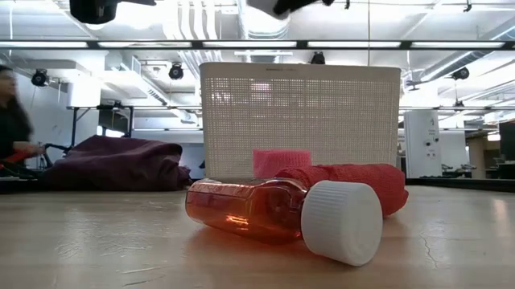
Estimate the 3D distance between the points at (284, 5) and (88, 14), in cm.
27.8
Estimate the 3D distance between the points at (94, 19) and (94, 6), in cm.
1.9
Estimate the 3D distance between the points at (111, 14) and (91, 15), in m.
0.034
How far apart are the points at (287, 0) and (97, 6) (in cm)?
27.7
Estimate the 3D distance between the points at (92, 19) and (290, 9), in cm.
29.0
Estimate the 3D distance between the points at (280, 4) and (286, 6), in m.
0.011
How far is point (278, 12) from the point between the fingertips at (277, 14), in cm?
0.9
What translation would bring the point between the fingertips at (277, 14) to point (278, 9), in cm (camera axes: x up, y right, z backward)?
0.3, 0.0, 1.0
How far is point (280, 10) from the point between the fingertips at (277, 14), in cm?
1.2
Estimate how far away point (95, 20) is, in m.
0.385
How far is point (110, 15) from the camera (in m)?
0.412
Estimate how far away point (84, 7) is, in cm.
35.8
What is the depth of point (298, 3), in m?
0.382
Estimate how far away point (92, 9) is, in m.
0.385
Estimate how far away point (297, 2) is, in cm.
37.8
